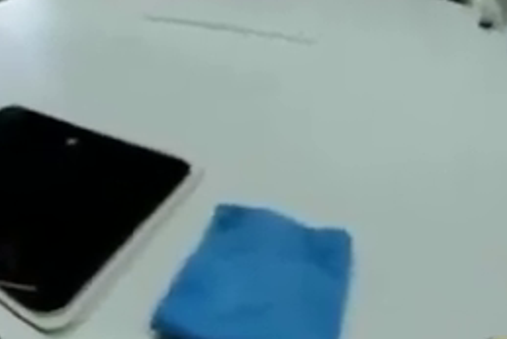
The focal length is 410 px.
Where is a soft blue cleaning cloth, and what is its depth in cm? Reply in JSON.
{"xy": [255, 302], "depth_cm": 19.6}
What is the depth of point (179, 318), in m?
0.188
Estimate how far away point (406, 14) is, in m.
0.740
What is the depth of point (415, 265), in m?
0.230
